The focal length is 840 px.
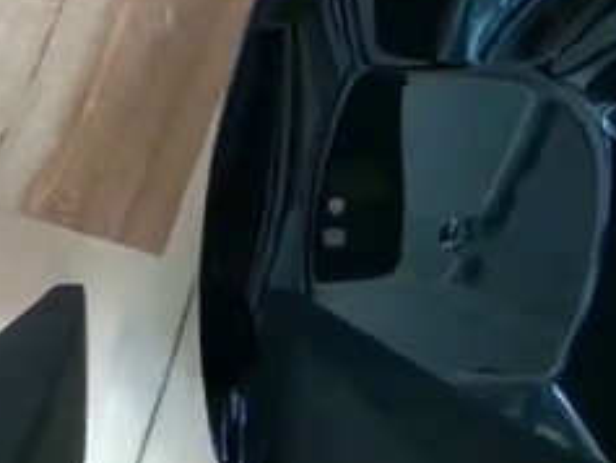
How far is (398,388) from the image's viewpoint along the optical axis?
81 mm

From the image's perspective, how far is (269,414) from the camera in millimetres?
102

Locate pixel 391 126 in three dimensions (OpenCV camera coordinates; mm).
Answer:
(9, -13, 106)

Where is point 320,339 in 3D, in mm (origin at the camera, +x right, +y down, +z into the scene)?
(1, 11, 92)

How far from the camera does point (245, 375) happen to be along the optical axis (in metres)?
0.104

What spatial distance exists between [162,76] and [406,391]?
2.12 inches

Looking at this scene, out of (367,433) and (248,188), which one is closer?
(367,433)

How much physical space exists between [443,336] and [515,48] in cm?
3.7

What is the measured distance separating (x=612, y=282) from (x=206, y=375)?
53mm

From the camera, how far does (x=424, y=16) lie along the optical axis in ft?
0.335

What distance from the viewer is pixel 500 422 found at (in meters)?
0.077

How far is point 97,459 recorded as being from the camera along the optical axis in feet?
0.406

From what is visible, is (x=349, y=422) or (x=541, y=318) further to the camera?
(x=541, y=318)

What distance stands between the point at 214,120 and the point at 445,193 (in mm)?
31

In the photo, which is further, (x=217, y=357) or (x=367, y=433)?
(x=217, y=357)

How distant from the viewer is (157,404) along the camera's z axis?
125 mm

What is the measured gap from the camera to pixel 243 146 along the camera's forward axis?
9.7cm

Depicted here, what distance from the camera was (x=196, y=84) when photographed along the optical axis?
0.113 m

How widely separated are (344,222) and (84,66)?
0.127ft

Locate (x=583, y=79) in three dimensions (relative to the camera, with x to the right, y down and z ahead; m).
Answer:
(0.032, -0.018, 0.110)
